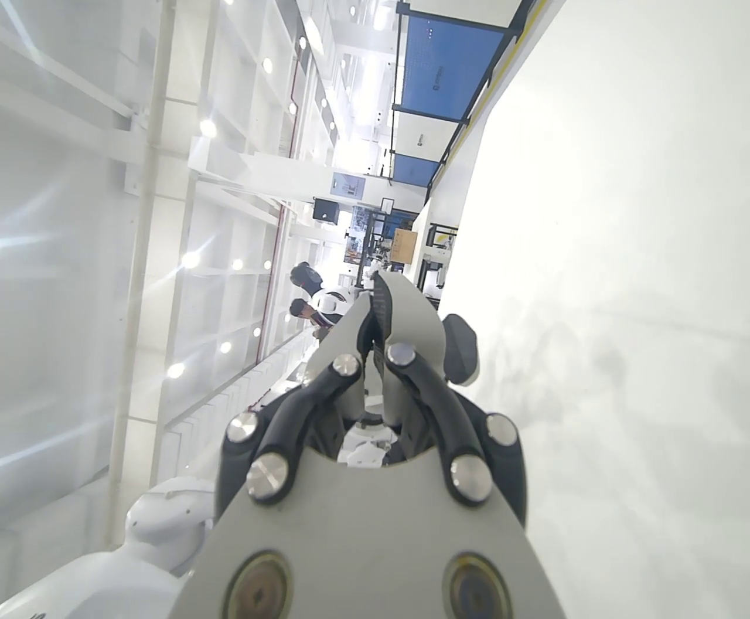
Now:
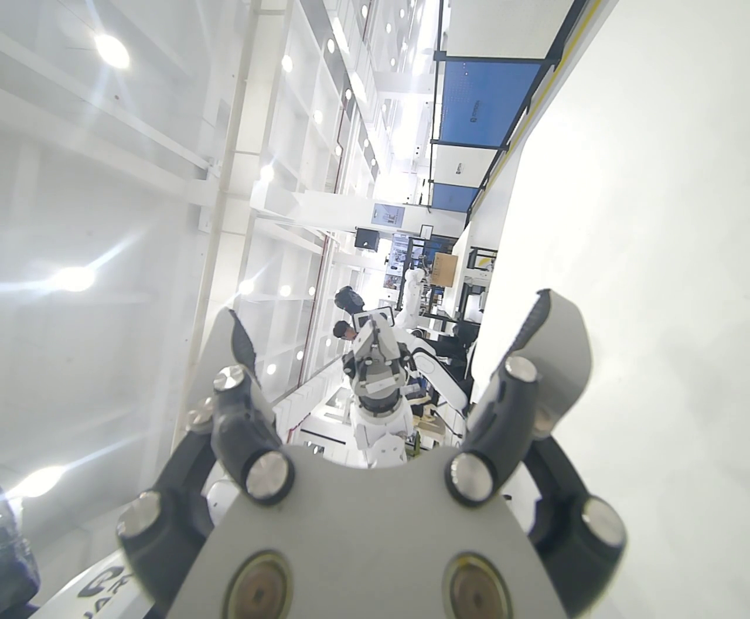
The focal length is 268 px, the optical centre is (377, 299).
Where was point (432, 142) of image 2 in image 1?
[394, 108]
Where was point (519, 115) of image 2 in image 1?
[480, 87]
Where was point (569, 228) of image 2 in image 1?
[530, 216]
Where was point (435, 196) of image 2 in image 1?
[396, 168]
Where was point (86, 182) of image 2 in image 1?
out of view
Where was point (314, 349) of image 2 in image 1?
[272, 325]
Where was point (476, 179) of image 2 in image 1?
[437, 152]
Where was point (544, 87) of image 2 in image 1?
[505, 58]
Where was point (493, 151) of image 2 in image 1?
[454, 124]
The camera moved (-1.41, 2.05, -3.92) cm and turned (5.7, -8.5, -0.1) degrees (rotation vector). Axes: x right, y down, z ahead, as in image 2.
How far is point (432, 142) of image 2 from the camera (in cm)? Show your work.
Same point in image 1: (394, 108)
Lens distortion: small
Without the rotation = (394, 108) rotated by (-5.7, 8.5, 0.1) degrees = (433, 142)
Disparity in x = 433 − 432 = 1 px, too small to triangulate
Estimated depth ≈ 314.1 cm
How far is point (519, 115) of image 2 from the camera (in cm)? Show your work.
Same point in image 1: (480, 87)
Lens distortion: small
Without the rotation = (480, 87) rotated by (-5.7, 8.5, 0.1) degrees = (520, 115)
Disparity in x = 520 − 519 = 1 px, too small to triangulate
Estimated depth ≈ 255.2 cm
